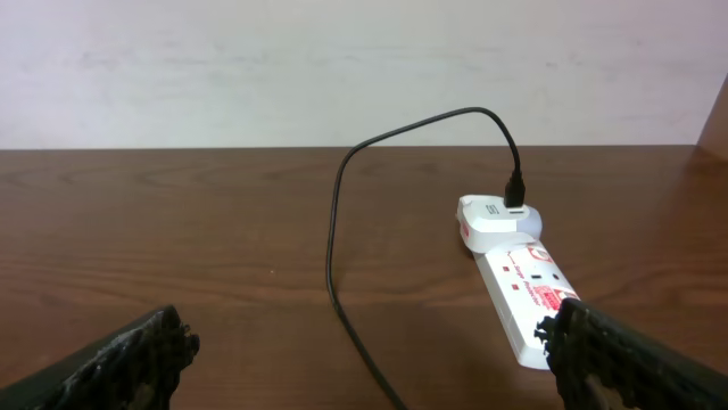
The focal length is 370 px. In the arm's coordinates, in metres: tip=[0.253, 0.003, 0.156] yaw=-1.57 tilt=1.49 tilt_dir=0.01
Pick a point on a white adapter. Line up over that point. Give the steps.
White adapter: pixel (498, 219)
Where the gripper would land: below the image
Gap right in the image ~ 0.118 m
Gap up in the image ~ 0.218 m
Image right, in the arm's axes = (cos(yaw), sin(yaw)) = (cos(-1.57), sin(-1.57)) = (0.001, -1.000)
Image up, in the arm's axes = (-sin(yaw), cos(yaw)) = (1.000, 0.001)
Move = gap right * image right + gap up * image up = 0.118 * (0.001, -1.000) + 0.218 * (1.000, 0.001) = (0.218, -0.118) m
Goal = tip + move = (0.253, 0.003) + (0.218, -0.118) = (0.471, -0.115) m
Length of the move = sqrt(0.218**2 + (-0.118)**2) = 0.248 m
Lined up before moving (within 0.02 m)? 0.248 >= 0.02, so no
